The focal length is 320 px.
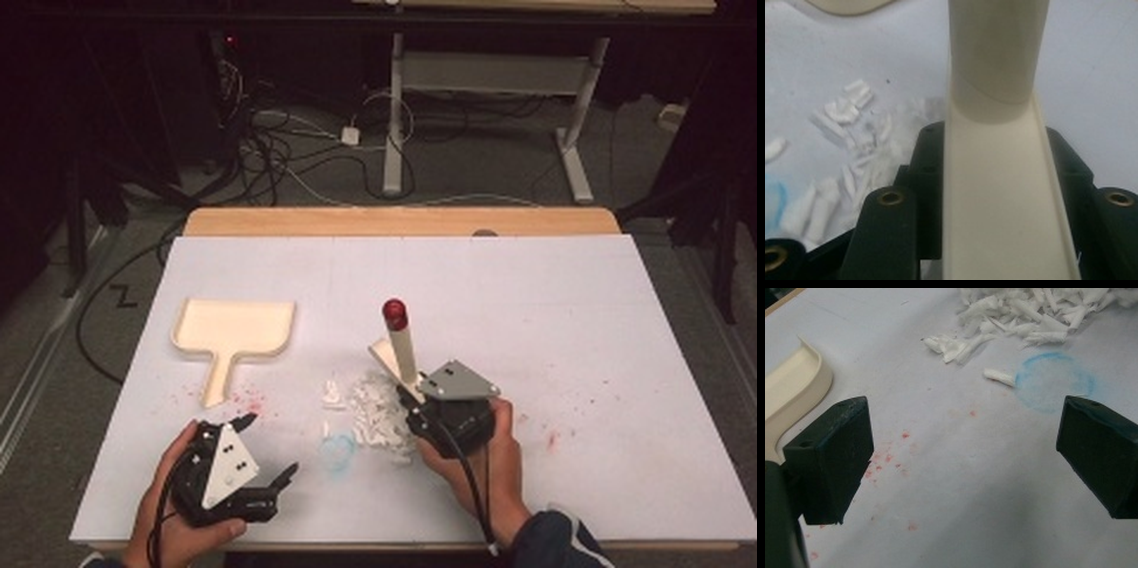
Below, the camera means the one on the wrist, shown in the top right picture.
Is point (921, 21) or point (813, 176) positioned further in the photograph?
point (921, 21)

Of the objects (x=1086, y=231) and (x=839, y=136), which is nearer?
(x=1086, y=231)

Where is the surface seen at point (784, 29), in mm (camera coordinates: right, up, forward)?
(-127, 84, 242)

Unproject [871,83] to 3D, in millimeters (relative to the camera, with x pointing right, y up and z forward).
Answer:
(-53, 38, 214)

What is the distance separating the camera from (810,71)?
0.216 meters

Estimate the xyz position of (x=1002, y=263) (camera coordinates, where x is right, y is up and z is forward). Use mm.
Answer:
(11, -26, 65)

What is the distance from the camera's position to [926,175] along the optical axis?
83 mm

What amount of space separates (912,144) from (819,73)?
0.290ft

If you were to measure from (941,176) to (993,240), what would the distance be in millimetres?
22

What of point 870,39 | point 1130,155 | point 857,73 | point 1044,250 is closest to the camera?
point 1044,250

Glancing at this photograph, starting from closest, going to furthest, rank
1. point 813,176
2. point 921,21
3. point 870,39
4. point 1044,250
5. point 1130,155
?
1. point 1044,250
2. point 813,176
3. point 1130,155
4. point 870,39
5. point 921,21

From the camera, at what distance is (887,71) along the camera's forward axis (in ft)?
0.729

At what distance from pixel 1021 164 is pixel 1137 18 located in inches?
12.03

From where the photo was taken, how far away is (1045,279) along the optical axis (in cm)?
6.3

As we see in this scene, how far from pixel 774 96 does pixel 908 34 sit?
109 millimetres

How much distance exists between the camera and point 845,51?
23.2 centimetres

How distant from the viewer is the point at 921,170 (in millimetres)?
84

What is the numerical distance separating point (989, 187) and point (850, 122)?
0.441 feet

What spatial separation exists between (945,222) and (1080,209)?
1.31 inches

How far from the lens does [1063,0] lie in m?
0.312

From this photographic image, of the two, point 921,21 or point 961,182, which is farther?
point 921,21

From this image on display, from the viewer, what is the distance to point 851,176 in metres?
0.166

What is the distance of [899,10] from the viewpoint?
0.894ft
